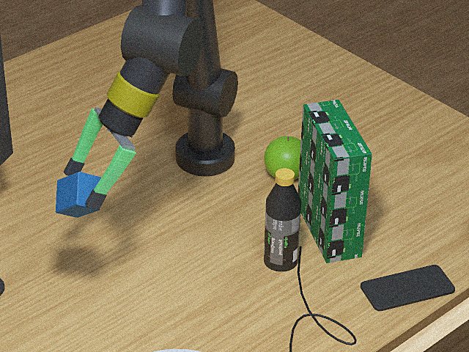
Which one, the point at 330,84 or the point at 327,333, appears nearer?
the point at 327,333

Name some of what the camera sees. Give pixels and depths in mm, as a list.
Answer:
- bottle (282, 224): 2041 mm
- box (333, 180): 2017 mm

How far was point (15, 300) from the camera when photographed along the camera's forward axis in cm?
203.6

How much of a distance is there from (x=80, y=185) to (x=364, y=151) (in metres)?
0.46

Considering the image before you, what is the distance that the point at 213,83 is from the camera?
2.21m

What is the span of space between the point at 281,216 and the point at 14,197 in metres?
0.51

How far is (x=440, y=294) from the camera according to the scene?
2.05m

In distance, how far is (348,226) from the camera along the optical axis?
2083 mm

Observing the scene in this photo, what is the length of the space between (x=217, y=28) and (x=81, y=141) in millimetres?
897

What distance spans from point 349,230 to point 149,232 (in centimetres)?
34.5

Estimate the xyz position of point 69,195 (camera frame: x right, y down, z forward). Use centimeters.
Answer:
(-24.2, 2.8, 186.9)

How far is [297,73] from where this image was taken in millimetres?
2590

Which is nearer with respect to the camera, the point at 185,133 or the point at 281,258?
the point at 281,258

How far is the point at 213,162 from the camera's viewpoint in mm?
2288

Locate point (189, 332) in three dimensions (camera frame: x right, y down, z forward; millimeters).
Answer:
(-70, 243, 1984)

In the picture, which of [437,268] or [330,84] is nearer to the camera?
[437,268]

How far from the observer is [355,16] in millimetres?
4649

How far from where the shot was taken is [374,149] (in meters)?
2.38
